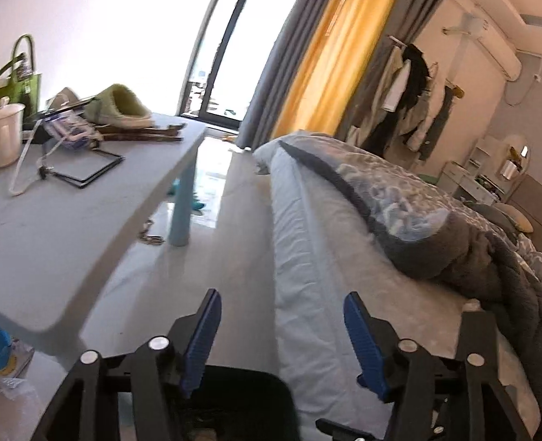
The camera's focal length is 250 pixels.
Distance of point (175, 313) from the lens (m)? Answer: Its depth is about 0.674 meters.
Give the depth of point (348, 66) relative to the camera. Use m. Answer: Depth: 1.590 meters.
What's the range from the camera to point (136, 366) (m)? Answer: Looks like 0.068 meters.
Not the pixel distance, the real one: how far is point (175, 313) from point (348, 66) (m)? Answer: Approximately 1.921 meters.
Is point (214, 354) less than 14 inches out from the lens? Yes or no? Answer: no
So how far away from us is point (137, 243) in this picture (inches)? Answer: I'd estimate 33.1 inches.
